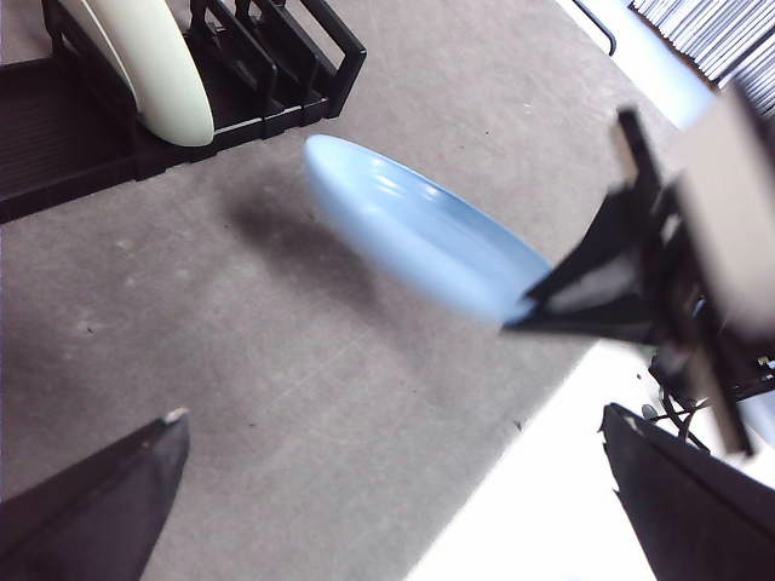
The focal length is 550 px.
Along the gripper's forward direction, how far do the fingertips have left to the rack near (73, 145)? 313 millimetres.
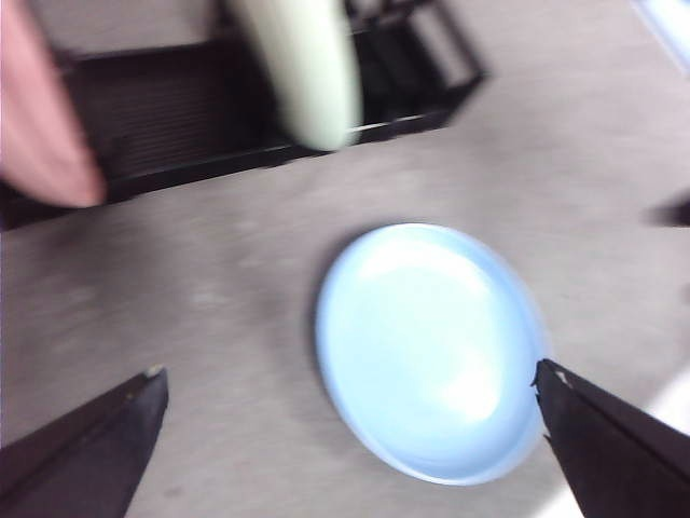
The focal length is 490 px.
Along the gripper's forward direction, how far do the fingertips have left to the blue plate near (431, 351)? 247 millimetres.
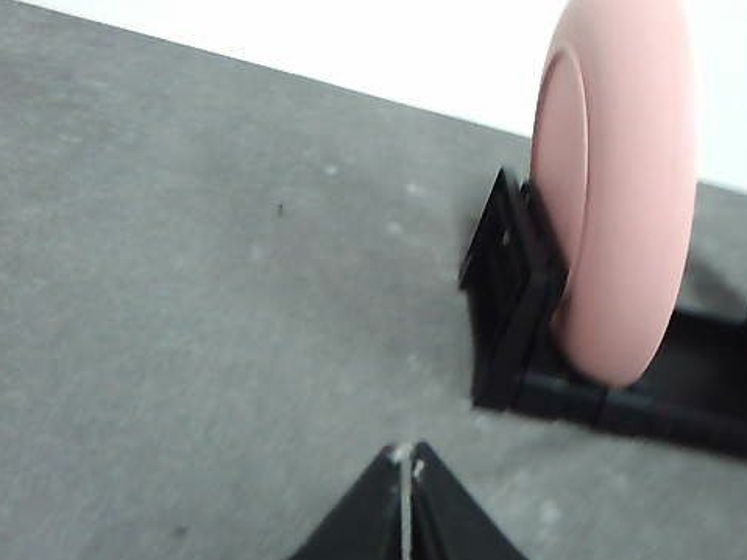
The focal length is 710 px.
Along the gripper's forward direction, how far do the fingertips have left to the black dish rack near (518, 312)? 194 millimetres.
